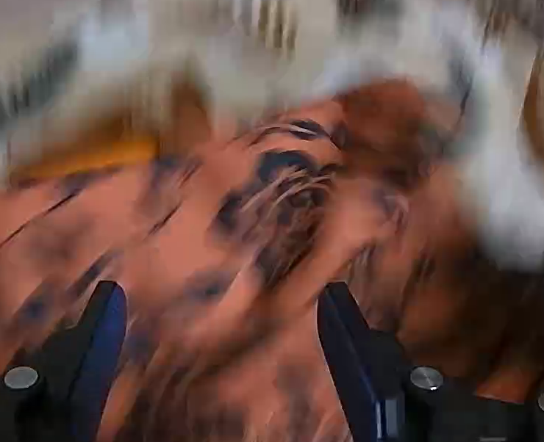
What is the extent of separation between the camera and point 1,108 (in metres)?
0.314

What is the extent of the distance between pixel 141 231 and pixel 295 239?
90mm

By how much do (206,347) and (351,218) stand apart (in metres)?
0.121

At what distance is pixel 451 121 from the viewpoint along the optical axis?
1.211 feet

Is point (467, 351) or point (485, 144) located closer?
point (467, 351)

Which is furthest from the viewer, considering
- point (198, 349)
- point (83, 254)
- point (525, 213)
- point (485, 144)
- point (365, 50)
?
point (365, 50)

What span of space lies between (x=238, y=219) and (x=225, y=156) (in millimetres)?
51

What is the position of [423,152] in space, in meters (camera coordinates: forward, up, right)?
(0.309, 0.047, 0.109)

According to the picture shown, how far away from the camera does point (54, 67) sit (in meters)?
0.338

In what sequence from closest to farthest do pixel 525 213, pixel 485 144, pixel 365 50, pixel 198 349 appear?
pixel 198 349, pixel 525 213, pixel 485 144, pixel 365 50

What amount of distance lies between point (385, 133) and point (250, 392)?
0.205 meters

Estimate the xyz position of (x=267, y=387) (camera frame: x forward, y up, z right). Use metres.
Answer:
(0.208, -0.080, 0.000)

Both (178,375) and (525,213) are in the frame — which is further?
(525,213)

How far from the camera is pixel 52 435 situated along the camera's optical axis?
6.9cm

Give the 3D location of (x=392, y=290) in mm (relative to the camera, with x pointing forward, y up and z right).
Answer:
(252, -40, 69)

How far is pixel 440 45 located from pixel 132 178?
0.357 meters

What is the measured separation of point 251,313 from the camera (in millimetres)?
235

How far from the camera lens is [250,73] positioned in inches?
14.83

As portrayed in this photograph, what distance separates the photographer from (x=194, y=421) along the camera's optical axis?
0.190 metres

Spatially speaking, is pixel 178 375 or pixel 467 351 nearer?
pixel 178 375

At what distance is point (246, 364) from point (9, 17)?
385 mm

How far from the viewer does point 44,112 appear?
1.050 feet

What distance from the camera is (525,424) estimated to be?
0.074 meters
